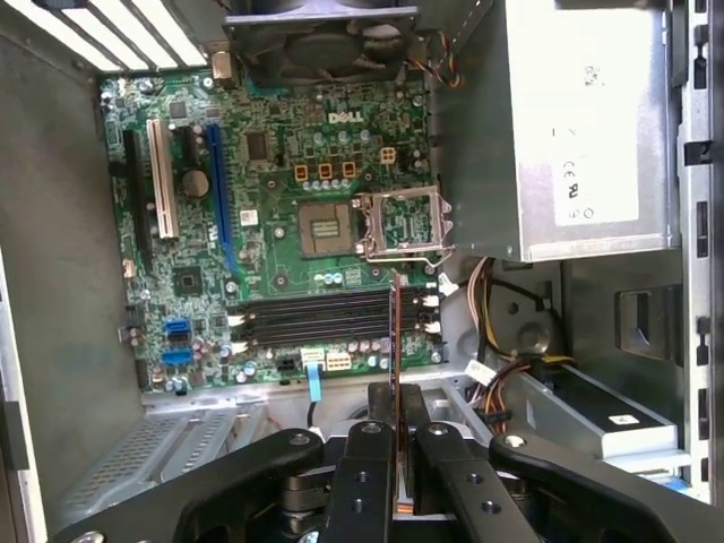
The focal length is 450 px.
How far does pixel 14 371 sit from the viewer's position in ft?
0.645

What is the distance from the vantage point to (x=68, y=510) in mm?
235

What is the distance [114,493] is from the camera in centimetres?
24.8

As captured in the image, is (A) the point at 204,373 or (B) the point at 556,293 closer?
(A) the point at 204,373

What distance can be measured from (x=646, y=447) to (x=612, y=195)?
0.131 metres

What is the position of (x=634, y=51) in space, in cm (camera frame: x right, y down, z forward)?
(13.0, -10.8, 21.2)

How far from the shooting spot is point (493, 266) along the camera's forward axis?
37.0 cm

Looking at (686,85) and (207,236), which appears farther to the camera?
(207,236)

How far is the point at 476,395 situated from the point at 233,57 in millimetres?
316

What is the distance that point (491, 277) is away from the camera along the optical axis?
1.218 feet

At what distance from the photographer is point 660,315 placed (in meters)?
0.225

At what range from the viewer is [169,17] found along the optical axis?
25.6 centimetres

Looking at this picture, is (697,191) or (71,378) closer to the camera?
(697,191)

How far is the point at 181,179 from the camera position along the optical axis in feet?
1.111

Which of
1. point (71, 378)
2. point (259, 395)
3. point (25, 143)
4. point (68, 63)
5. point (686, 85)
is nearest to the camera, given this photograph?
point (686, 85)

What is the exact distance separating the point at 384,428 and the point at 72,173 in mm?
288

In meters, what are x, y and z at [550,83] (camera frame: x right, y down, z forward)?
(0.089, -0.092, 0.210)

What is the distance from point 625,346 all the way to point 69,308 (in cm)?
32.3

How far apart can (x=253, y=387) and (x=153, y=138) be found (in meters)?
0.207

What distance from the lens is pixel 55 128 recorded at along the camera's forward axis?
0.923 ft

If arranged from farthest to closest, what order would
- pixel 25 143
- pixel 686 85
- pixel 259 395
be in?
pixel 259 395, pixel 25 143, pixel 686 85

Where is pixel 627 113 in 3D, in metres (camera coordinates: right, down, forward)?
(0.128, -0.079, 0.214)

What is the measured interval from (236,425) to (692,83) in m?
0.352
